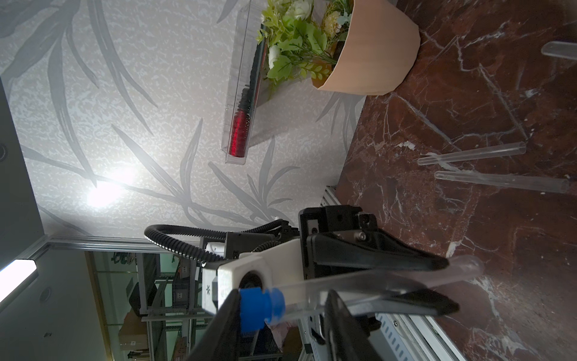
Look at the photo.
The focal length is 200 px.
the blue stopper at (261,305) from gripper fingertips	0.013 m
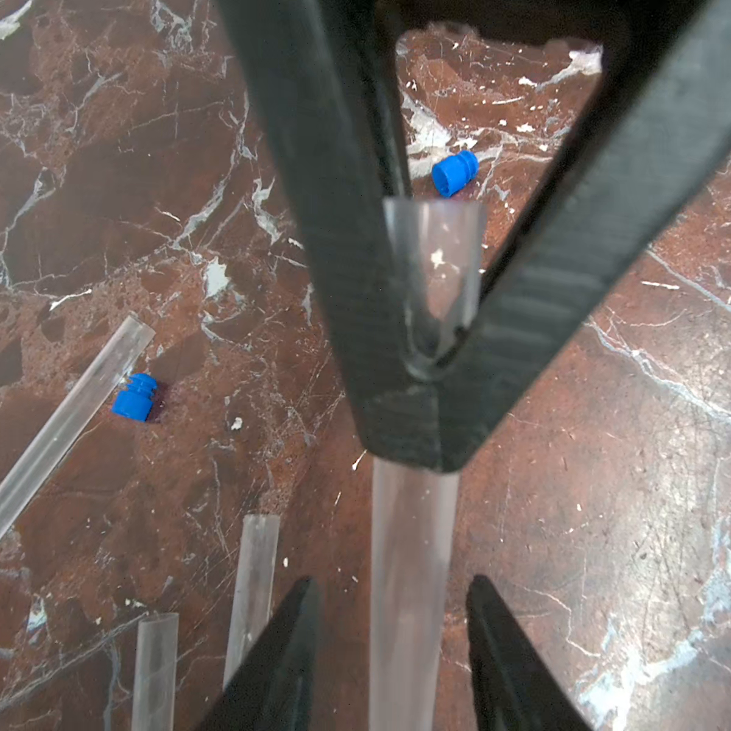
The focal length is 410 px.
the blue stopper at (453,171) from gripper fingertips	0.178 m
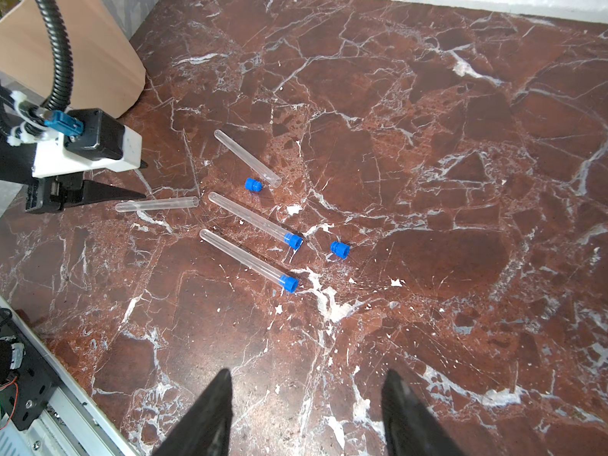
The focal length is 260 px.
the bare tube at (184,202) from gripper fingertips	0.367 m
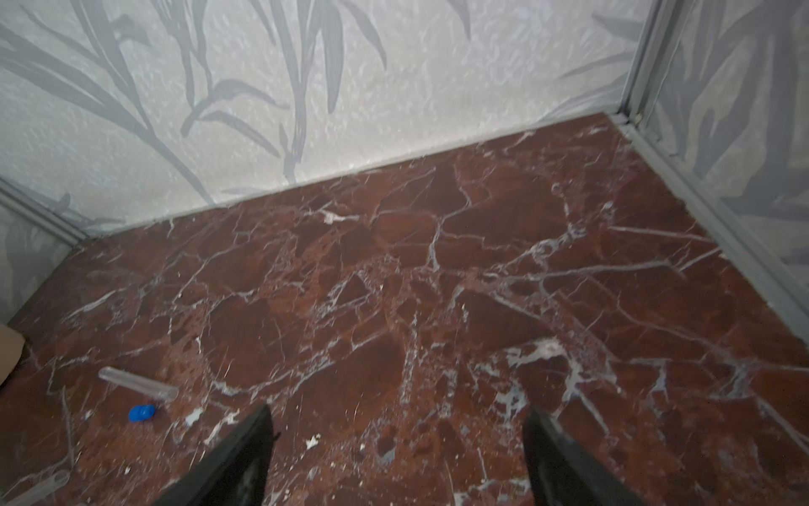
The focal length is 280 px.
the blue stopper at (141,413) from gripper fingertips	0.397 m
